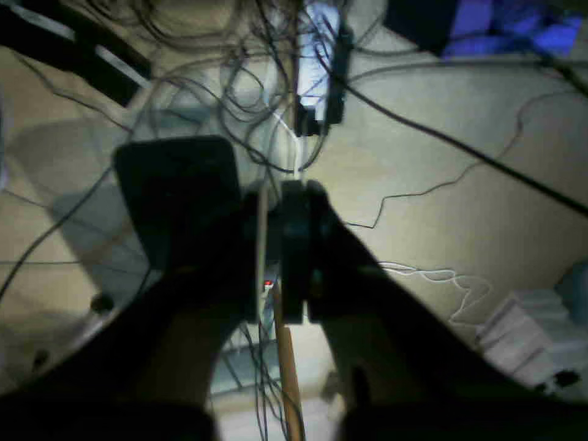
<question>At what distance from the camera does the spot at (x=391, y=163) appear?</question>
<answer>100.2cm.</answer>
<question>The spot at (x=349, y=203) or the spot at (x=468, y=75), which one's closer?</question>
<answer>The spot at (x=468, y=75).</answer>
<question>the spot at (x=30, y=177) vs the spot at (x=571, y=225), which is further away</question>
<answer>The spot at (x=571, y=225).</answer>
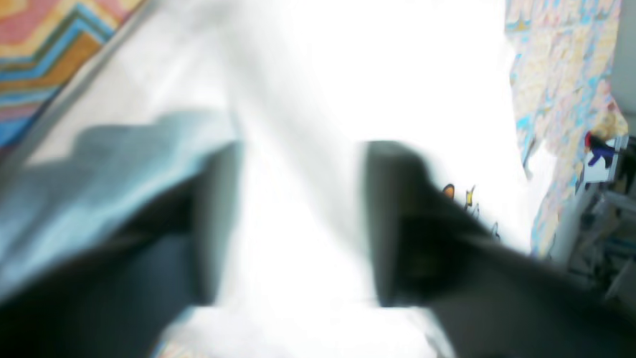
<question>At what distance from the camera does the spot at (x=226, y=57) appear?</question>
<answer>14.8cm.</answer>
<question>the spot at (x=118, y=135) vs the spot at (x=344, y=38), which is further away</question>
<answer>The spot at (x=344, y=38).</answer>
